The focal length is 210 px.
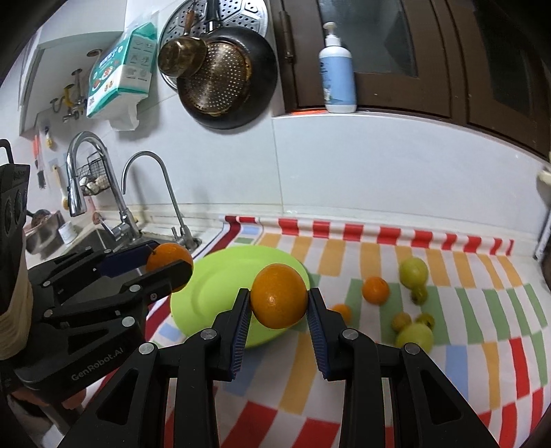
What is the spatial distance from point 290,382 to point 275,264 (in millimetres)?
170

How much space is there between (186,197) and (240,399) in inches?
20.06

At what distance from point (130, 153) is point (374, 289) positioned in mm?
746

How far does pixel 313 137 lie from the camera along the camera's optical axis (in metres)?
0.356

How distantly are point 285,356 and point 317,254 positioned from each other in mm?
213

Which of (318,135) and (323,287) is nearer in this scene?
(323,287)

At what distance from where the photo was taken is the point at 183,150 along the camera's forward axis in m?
0.460

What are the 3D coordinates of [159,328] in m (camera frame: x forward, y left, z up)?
(0.274, 0.187, -0.144)

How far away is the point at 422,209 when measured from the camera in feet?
1.154

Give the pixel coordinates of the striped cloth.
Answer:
[465, 345]

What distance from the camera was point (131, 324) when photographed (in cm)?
7.3

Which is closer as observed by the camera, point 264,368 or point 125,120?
point 264,368

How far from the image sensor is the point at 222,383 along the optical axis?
0.204 metres

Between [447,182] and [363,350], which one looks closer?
[363,350]

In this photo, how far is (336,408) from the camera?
0.543ft

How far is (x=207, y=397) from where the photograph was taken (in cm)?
4.8

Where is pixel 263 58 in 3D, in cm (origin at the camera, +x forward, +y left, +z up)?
(26.9, 2.7, 30.8)

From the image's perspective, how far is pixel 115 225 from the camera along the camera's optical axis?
687 millimetres
